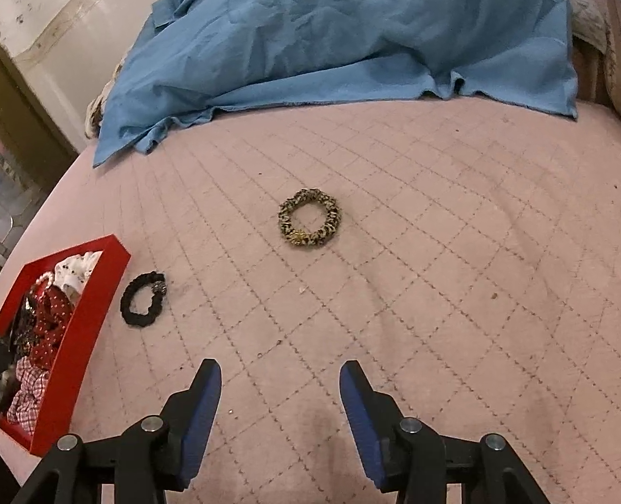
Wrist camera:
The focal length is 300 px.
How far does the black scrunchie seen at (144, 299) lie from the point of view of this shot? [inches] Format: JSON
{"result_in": 9.4}

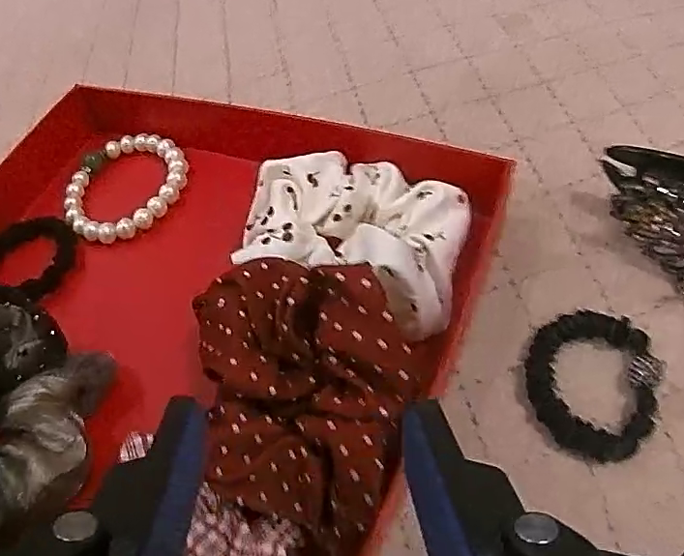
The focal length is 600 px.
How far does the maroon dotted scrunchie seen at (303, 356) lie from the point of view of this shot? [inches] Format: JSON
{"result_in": 7.1}

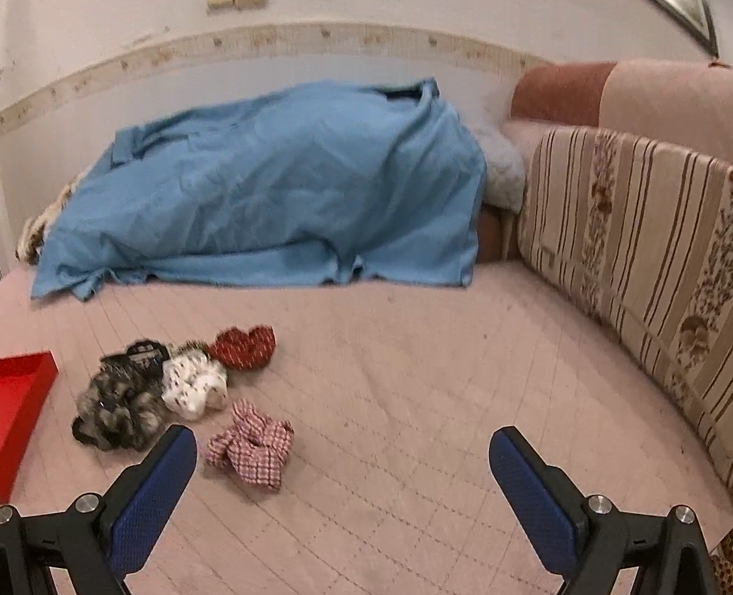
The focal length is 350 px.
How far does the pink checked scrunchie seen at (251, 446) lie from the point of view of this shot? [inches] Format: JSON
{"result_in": 10.5}

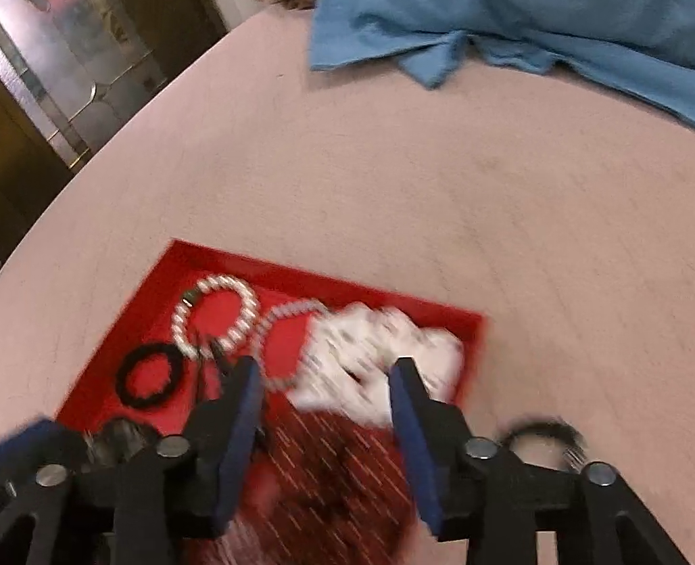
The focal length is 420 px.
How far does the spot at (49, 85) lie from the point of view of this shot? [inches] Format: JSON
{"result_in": 26.2}

